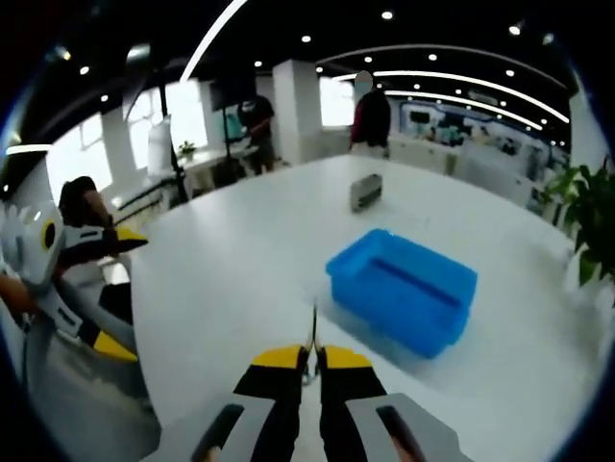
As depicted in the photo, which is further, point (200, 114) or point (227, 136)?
point (200, 114)

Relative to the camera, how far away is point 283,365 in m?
0.08

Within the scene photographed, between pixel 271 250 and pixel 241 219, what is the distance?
0.17 metres

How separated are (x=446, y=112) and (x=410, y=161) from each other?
3.09m

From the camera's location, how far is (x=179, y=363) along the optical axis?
17.9cm

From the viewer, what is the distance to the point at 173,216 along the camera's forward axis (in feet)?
1.85

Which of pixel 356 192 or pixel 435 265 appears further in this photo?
pixel 356 192

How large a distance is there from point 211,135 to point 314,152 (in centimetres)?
229.5

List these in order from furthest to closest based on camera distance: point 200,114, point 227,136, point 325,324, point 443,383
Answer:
point 200,114
point 227,136
point 325,324
point 443,383

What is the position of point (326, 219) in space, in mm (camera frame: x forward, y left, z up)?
(446, -35, 55)

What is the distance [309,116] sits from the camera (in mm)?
3630

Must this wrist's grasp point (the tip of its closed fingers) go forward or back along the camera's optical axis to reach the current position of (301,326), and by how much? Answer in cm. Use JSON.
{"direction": "forward", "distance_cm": 10.5}

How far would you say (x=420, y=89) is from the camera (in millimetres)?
3585

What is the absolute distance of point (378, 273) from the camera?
0.29m

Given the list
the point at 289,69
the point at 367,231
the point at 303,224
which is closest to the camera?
the point at 367,231

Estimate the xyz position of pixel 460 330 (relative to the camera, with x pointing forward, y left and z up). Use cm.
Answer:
(14.5, -14.5, -8.3)

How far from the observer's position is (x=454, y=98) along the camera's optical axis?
3148 millimetres

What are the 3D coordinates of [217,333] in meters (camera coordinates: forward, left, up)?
(0.222, 0.117, -0.112)

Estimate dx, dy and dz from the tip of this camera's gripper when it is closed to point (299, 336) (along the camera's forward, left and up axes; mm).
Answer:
(94, 17, -44)

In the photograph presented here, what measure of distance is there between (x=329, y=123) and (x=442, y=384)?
17.741ft

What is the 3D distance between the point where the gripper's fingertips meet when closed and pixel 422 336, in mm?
121

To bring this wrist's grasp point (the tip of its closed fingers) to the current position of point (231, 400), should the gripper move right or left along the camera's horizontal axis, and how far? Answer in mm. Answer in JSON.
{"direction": "left", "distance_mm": 30}

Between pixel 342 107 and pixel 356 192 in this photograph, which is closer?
pixel 356 192

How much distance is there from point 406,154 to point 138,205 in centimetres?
481.0

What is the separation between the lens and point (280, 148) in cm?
421.1

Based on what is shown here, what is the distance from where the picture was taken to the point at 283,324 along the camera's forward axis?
234 millimetres

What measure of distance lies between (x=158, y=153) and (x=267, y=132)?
1913 millimetres
